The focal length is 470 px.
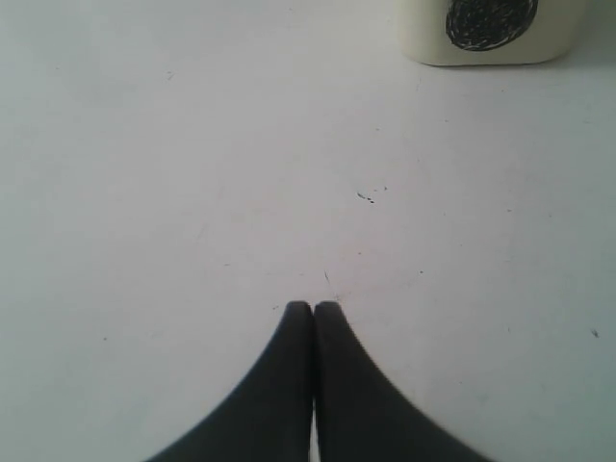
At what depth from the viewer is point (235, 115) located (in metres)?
0.410

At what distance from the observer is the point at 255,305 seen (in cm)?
27.0

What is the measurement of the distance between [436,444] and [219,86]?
0.422 m

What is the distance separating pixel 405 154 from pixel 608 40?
0.814 feet

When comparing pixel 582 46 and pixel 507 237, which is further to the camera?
pixel 582 46

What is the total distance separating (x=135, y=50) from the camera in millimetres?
514

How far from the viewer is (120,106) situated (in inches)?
17.17

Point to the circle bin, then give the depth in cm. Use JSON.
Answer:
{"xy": [491, 32], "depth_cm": 38.7}

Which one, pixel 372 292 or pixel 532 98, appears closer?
pixel 372 292

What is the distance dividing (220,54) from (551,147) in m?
0.324

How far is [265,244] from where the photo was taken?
0.302 meters

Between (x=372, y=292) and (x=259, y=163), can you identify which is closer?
(x=372, y=292)

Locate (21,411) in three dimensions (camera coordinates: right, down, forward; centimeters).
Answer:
(-14.3, 10.1, 24.0)

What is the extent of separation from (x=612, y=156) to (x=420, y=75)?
167 millimetres

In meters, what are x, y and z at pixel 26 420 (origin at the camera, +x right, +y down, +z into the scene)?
(-0.139, 0.104, 0.237)

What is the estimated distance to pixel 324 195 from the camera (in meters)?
0.329

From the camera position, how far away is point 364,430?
66mm

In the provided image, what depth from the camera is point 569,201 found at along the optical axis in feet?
1.003
